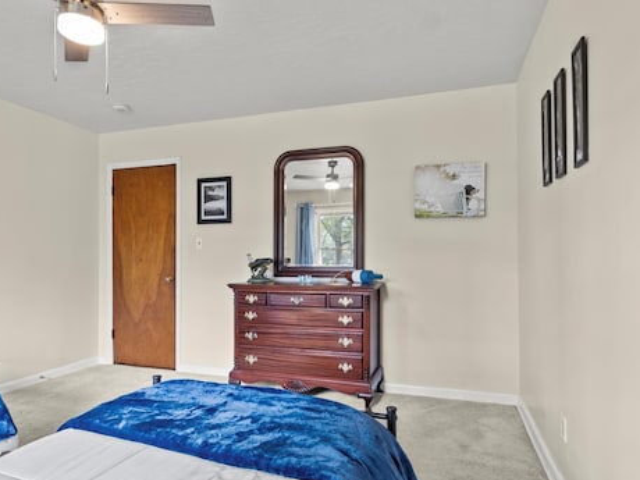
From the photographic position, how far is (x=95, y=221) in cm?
460

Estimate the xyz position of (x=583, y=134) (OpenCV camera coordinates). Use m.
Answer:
(1.02, -0.41, 1.73)

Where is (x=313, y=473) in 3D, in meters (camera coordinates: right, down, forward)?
(-0.02, 0.58, 1.09)

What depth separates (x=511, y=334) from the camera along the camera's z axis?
138 inches

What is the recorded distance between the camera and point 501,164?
354 cm

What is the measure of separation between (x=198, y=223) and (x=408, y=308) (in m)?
2.20

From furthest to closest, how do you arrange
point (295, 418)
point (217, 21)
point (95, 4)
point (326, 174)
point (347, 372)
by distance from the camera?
1. point (326, 174)
2. point (347, 372)
3. point (217, 21)
4. point (95, 4)
5. point (295, 418)

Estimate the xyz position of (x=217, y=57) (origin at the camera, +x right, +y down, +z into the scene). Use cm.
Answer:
(-70, -124, 294)

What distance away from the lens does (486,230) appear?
3.57m

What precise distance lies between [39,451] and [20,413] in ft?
8.04

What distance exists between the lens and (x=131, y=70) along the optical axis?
3.08 m

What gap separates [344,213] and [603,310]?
8.20 ft

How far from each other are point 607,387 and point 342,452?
98 centimetres

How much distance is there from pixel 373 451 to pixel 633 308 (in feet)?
2.88

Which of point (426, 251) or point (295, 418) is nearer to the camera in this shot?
point (295, 418)

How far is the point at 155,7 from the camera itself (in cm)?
186

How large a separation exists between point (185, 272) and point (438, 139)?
2.71 m

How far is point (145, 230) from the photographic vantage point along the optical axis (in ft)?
14.9

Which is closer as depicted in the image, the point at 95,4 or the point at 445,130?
the point at 95,4

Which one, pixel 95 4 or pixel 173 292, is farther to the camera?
pixel 173 292

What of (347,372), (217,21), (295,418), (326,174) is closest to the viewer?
(295,418)

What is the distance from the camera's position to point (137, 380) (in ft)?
13.1

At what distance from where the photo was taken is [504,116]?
3541 mm
